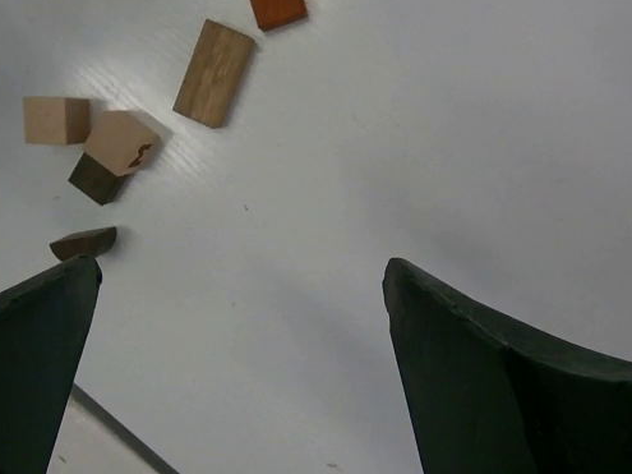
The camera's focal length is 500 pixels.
Operator: If a scanner swept across the photo starting from its left edge, which would it reach first, the long tan-brown block seen at (222, 54) or the dark brown block seen at (91, 176)?
Robot: the dark brown block
Operator: With pixel columns counted from the left edge, is the centre column minus the dark brown block seen at (91, 176)'s column positive or negative?
Robot: positive
Operator: If the tan cube seen at (55, 119) gets towed away from the middle of the image, which side goes first, right or left?
Robot: left
Operator: If the tan cube seen at (55, 119) got shoved away from the long tan-brown block seen at (222, 54), would it move to the right from the camera's view?
Robot: no
Operator: Starting a slow downward pan at the top of the picture, which would a viewer see before the other: the dark brown block seen at (91, 176) or the long tan-brown block seen at (222, 54)?
Robot: the long tan-brown block
Operator: Reading the image line by line, starting at the top like a page of text, which of the long tan-brown block seen at (222, 54) or the dark brown block seen at (91, 176) comes earlier?
Robot: the long tan-brown block
